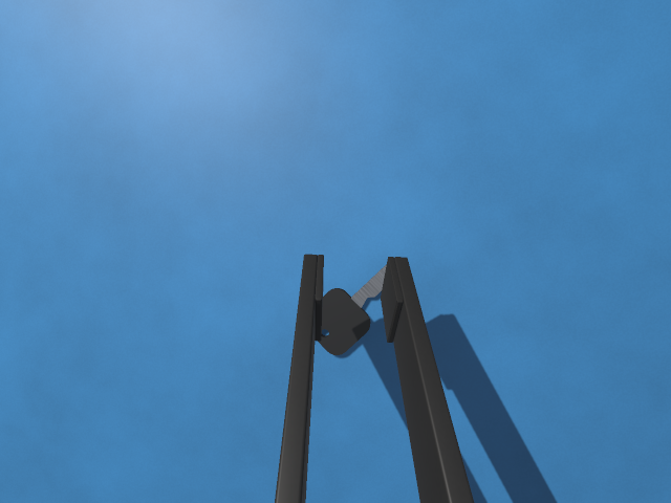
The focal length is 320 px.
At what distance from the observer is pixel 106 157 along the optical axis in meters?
0.16

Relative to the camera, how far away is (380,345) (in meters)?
0.15

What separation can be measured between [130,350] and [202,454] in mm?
64

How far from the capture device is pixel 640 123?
130mm

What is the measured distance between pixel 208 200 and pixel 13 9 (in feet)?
0.44

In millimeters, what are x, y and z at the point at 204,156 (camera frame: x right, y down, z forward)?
(-62, -45, 151)

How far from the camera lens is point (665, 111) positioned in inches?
5.07

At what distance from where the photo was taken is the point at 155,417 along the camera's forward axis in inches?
6.46

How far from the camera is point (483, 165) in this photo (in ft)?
0.45

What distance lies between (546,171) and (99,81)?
21.0cm

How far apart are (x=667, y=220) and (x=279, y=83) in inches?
6.86

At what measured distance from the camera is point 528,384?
143 mm

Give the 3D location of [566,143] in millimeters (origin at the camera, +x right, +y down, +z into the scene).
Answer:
(97, -45, 134)

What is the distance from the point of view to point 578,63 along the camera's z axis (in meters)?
0.13

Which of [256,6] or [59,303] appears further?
[59,303]

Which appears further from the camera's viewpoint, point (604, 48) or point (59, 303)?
point (59, 303)
